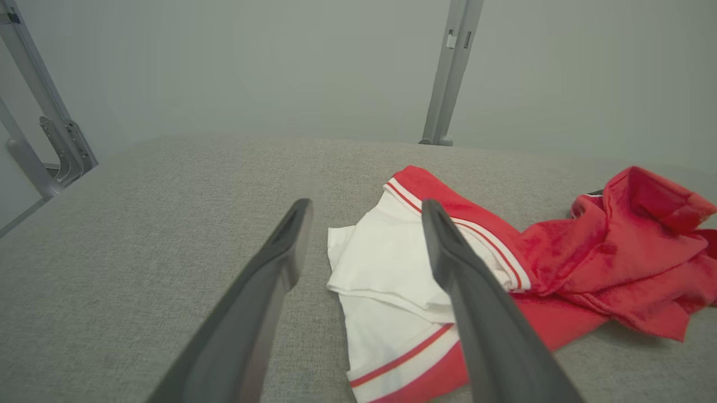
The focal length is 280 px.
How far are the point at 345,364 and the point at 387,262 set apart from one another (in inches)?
2.88

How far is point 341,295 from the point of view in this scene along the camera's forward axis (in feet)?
0.64

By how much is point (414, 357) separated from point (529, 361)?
0.388 ft

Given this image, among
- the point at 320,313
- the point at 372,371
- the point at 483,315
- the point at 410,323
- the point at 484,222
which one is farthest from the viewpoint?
the point at 484,222

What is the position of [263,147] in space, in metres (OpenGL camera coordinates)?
(-0.136, 0.066, -0.392)

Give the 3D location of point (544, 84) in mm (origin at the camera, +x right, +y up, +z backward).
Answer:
(462, 270, -667)

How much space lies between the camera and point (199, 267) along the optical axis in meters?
0.22

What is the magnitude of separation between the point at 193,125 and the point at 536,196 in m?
0.79

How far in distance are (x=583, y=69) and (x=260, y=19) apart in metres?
0.76

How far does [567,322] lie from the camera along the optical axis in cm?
18.1

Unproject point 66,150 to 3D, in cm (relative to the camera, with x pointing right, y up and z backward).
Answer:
(-85.3, 12.5, -75.8)

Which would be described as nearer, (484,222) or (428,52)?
(484,222)

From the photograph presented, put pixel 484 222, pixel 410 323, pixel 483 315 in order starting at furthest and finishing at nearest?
pixel 484 222 > pixel 410 323 > pixel 483 315

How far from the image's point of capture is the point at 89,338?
0.17 meters

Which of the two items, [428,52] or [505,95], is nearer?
[428,52]

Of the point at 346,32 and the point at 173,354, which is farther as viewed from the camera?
the point at 346,32

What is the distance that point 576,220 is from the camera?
0.21 metres

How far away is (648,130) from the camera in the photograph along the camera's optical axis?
0.73 m

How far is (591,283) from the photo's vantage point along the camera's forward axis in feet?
0.62

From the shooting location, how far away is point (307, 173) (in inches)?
13.17

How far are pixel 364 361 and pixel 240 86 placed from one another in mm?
689

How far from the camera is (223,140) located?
0.41 m

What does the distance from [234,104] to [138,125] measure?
0.949 feet
